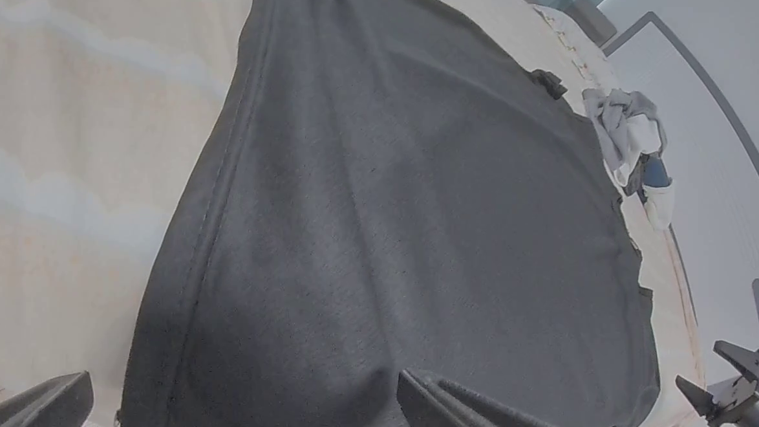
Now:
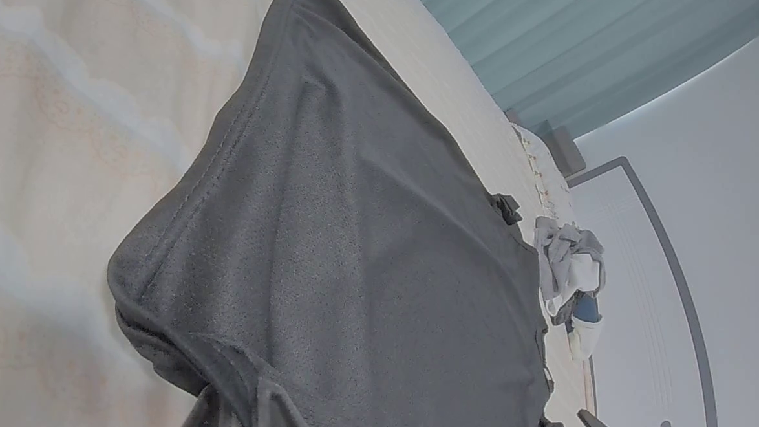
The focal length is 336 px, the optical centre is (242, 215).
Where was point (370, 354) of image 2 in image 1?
[453, 231]
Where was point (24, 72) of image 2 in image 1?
[49, 49]
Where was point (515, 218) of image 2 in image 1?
[560, 91]
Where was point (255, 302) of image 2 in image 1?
[326, 194]
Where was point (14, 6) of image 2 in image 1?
[20, 2]
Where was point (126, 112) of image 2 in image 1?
[152, 57]
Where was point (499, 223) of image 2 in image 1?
[545, 98]
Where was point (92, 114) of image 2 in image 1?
[122, 66]
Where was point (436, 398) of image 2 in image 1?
[529, 270]
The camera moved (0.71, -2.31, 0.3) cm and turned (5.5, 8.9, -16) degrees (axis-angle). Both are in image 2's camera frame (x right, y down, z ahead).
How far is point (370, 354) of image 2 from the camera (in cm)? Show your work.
Match in image 1: (453, 231)
Lens distortion: too large to triangulate
Depth by eye ≈ 15.7 cm
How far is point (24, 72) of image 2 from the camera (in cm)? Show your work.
Match in image 1: (49, 49)
Lens distortion: too large to triangulate
Depth by eye ≈ 10.6 cm
